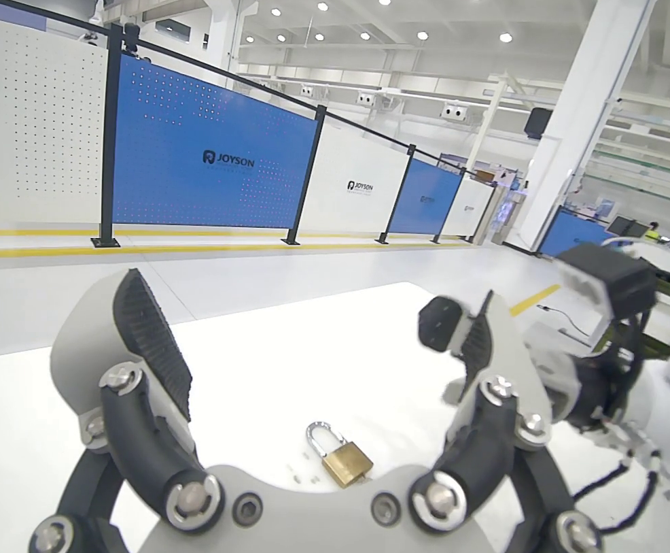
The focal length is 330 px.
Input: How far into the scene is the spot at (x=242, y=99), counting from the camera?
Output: The depth is 217.6cm.
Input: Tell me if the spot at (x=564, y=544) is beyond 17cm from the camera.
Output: no
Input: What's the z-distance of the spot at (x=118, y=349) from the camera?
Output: The depth is 10.4cm.
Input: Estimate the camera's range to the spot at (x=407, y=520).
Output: About 7.1cm.
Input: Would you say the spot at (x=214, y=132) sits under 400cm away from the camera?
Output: yes
